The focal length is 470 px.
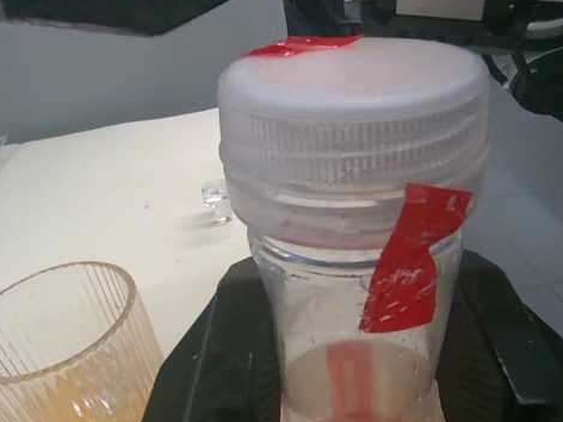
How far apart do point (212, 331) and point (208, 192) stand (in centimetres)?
34.2

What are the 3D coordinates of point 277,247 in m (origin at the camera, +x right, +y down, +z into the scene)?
(-0.001, 0.005, 0.063)

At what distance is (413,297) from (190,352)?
0.101 feet

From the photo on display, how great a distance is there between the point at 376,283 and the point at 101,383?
15.6 centimetres

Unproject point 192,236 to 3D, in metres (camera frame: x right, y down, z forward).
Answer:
(-0.071, 0.020, 0.381)

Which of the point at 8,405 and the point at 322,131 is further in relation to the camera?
the point at 8,405

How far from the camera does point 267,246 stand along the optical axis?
64 mm

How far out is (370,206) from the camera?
5.5 cm

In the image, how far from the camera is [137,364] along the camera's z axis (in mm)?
197

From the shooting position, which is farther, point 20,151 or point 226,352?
point 20,151

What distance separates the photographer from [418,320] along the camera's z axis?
63mm

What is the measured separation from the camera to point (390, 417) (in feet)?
0.246

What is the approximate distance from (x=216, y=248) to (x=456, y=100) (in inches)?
12.53

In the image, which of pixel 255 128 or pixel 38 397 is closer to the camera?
pixel 255 128

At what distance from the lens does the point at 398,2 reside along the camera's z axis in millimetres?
102

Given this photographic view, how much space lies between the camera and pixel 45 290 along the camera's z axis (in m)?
0.217

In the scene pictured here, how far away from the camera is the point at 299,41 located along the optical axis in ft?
0.241

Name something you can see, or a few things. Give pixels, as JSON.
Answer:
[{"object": "glass", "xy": [57, 372]}, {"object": "cap", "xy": [354, 110]}]
